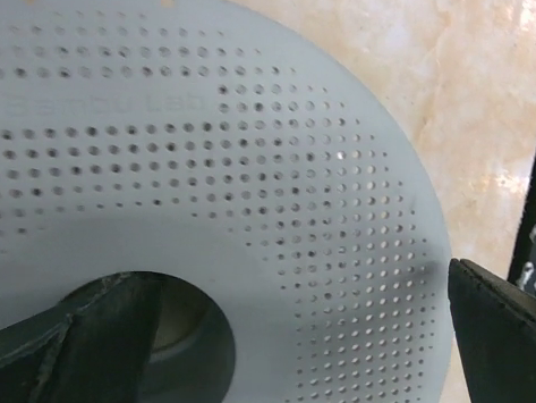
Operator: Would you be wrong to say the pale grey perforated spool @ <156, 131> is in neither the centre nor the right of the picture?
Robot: No
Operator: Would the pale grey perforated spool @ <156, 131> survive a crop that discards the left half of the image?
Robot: No
